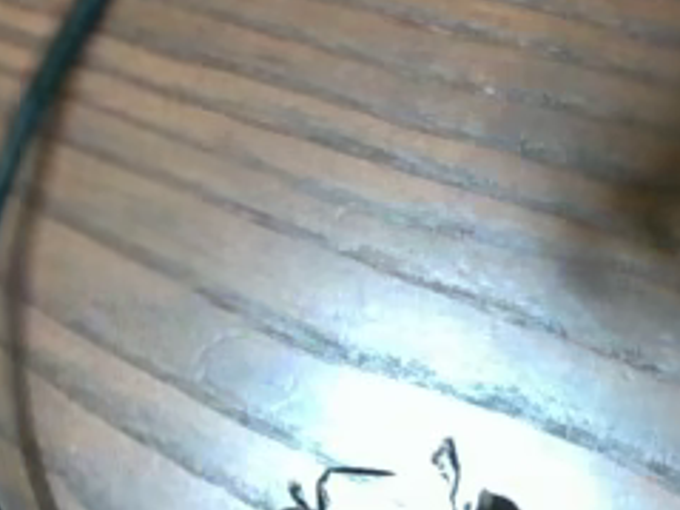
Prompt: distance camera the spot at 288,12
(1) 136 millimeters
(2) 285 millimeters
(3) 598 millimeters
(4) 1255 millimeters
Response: 1

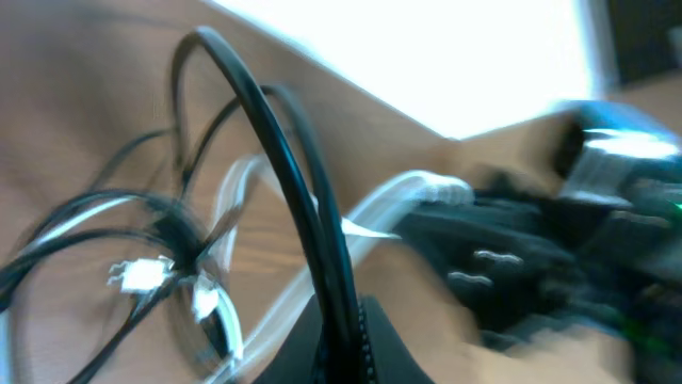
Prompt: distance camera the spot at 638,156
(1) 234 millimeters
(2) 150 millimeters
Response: 2

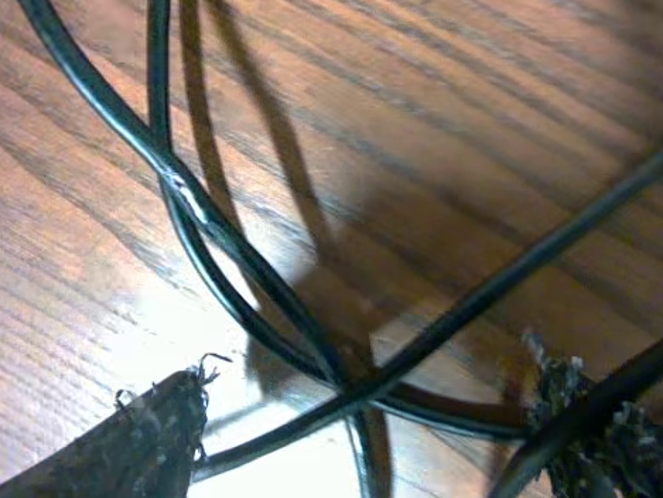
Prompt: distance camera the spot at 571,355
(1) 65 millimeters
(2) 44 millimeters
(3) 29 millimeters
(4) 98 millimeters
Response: 4

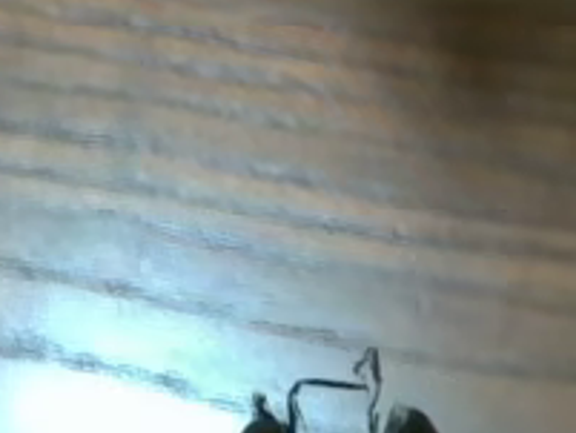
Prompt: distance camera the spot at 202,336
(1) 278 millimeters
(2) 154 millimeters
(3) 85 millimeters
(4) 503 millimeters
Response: 2

